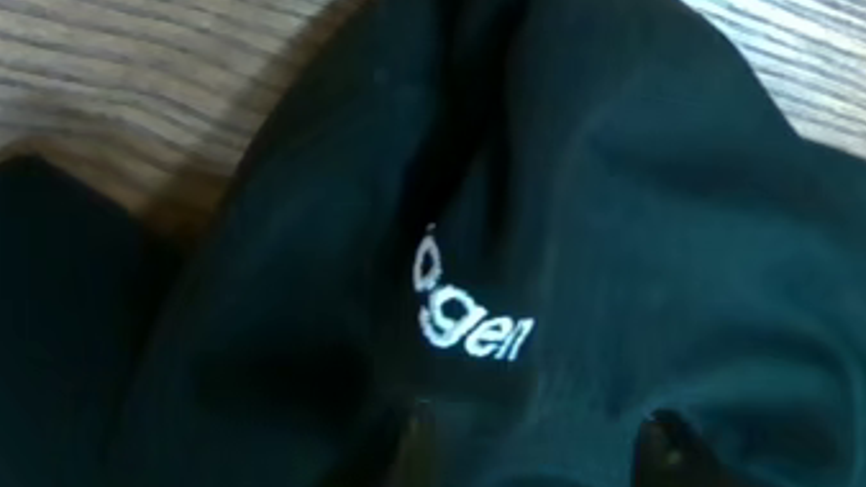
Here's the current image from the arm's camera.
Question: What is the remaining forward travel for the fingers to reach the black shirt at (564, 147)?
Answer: About 2.8 inches.

